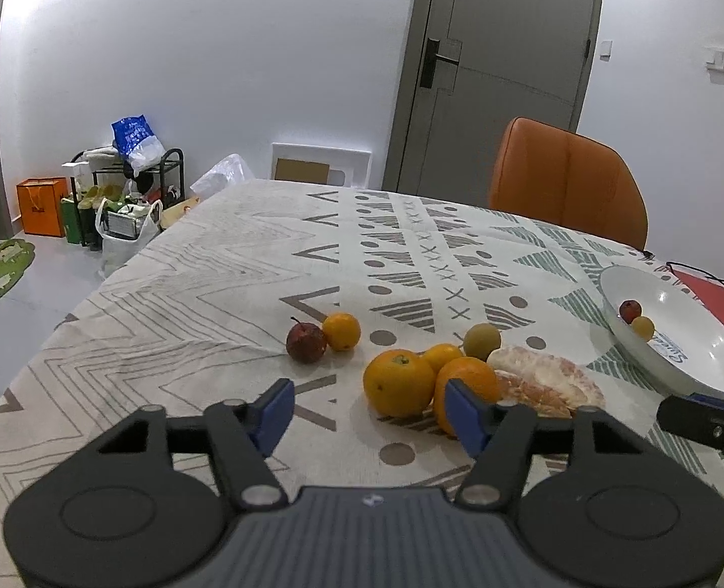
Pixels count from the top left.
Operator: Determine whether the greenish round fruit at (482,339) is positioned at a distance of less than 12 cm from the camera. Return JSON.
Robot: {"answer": false}
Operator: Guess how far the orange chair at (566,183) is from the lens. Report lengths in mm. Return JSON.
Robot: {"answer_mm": 767}
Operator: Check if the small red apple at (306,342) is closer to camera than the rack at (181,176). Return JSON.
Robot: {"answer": true}
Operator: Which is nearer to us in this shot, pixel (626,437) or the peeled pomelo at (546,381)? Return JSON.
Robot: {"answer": "pixel (626,437)"}
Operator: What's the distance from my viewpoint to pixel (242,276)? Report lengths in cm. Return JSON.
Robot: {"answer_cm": 29.0}
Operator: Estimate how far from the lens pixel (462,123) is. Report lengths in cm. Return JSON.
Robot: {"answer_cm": 152.8}
